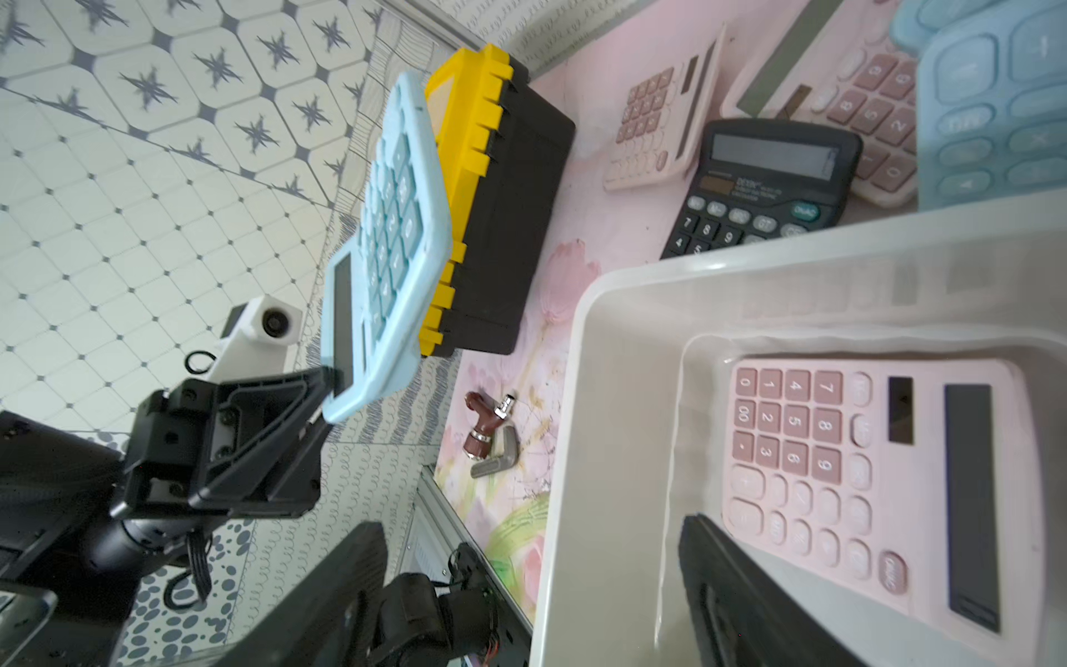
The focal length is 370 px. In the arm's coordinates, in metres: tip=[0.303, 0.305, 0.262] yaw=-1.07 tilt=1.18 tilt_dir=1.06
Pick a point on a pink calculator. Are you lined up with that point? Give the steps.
Pink calculator: at (883, 480)
Where the gripper would land if lowered straight down: (831, 526)
Gap right in the image ≈ 0.030 m
Gap up in the image ≈ 0.021 m
Image right, in the arm's axes = (cos(yaw), sin(yaw)) = (cos(-1.07), sin(-1.07)) = (0.480, -0.877)
Image up, in the arm's axes = (-sin(yaw), cos(yaw)) = (0.877, 0.480)
Move = gap right × image right + gap up × image up = 0.030 × (0.480, -0.877) + 0.021 × (0.877, 0.480) = (0.033, -0.016) m
Target = tip + move = (0.303, 0.305) + (0.033, -0.016) = (0.336, 0.289) m
Distance to move = √(0.033² + (-0.016)²) = 0.037 m
Lined up (within 0.02 m)? 0.037 ≥ 0.02, so no
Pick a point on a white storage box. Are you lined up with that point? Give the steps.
White storage box: at (950, 281)
Where the gripper would land if lowered straight down: (831, 526)
Gap right in the image ≈ 0.085 m
Gap up in the image ≈ 0.081 m
Image right, in the arm's axes = (cos(yaw), sin(yaw)) = (cos(-1.07), sin(-1.07)) = (0.480, -0.877)
Image up, in the arm's axes = (-sin(yaw), cos(yaw)) = (0.877, 0.480)
Move = gap right × image right + gap up × image up = 0.085 × (0.480, -0.877) + 0.081 × (0.877, 0.480) = (0.112, -0.036) m
Target = tip + move = (0.303, 0.305) + (0.112, -0.036) = (0.415, 0.269) m
Distance to move = √(0.112² + (-0.036)²) = 0.118 m
Lined up (within 0.02 m)? 0.118 ≥ 0.02, so no
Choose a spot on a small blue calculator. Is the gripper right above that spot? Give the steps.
Small blue calculator: at (383, 272)
Where the gripper would land if lowered straight down: (831, 526)
Gap right in the image ≈ -0.076 m
Gap up in the image ≈ 0.101 m
Image right, in the arm's axes = (cos(yaw), sin(yaw)) = (cos(-1.07), sin(-1.07)) = (0.480, -0.877)
Image up, in the arm's axes = (-sin(yaw), cos(yaw)) = (0.877, 0.480)
Move = gap right × image right + gap up × image up = -0.076 × (0.480, -0.877) + 0.101 × (0.877, 0.480) = (0.052, 0.115) m
Target = tip + move = (0.303, 0.305) + (0.052, 0.115) = (0.355, 0.420) m
Distance to move = √(0.052² + 0.115²) = 0.126 m
Lined up (within 0.02 m)? 0.126 ≥ 0.02, so no
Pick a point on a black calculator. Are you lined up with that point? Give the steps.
Black calculator: at (768, 188)
Where the gripper would land if lowered straight down: (831, 526)
Gap right in the image ≈ 0.025 m (as if seen from straight overhead; perspective puts the point's pixel left of the landing spot)
Gap up in the image ≈ 0.211 m
Image right, in the arm's axes = (cos(yaw), sin(yaw)) = (cos(-1.07), sin(-1.07)) = (0.480, -0.877)
Image up, in the arm's axes = (-sin(yaw), cos(yaw)) = (0.877, 0.480)
Move = gap right × image right + gap up × image up = 0.025 × (0.480, -0.877) + 0.211 × (0.877, 0.480) = (0.197, 0.079) m
Target = tip + move = (0.303, 0.305) + (0.197, 0.079) = (0.500, 0.384) m
Distance to move = √(0.197² + 0.079²) = 0.212 m
Lined up (within 0.02 m)? 0.212 ≥ 0.02, so no
